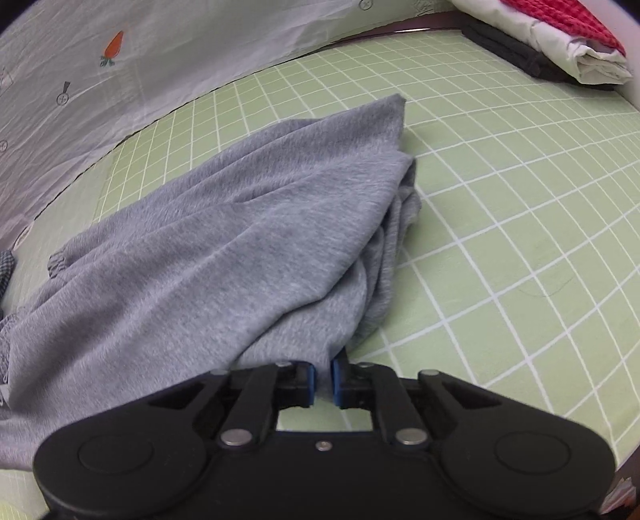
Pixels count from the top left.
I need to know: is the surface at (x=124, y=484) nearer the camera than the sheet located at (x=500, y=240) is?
Yes

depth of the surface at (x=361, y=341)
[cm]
About 17.1 cm from the camera.

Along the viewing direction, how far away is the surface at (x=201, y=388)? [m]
Looks like 0.079 m.

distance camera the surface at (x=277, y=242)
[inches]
Somewhere near 5.9 in.

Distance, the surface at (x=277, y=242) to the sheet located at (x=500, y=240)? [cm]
Close to 15.2 cm.

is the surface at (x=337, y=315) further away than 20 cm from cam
No

